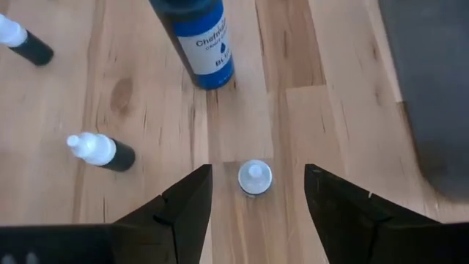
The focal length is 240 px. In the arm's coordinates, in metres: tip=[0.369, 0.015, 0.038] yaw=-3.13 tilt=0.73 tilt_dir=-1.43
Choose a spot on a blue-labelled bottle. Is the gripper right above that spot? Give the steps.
Blue-labelled bottle: at (199, 39)
Spot straight below the gripper: (261, 177)
Gap right in the image ≈ -0.030 m
Gap up in the image ≈ 0.067 m
Image right, in the arm's axes = (cos(yaw), sin(yaw)) = (cos(-3.13), sin(-3.13)) = (-1.000, -0.012)
Image up, in the arm's axes = (-sin(yaw), cos(yaw)) = (0.012, -1.000)
Move = gap right × image right + gap up × image up = -0.030 × (-1.000, -0.012) + 0.067 × (0.012, -1.000) = (0.031, -0.067) m
New position = tip + move = (0.369, 0.015) + (0.031, -0.067) = (0.400, -0.052) m
Distance to move = √(0.031² + (-0.067)²) = 0.074 m
Lined up (within 0.02 m)? 0.074 ≥ 0.02, so no
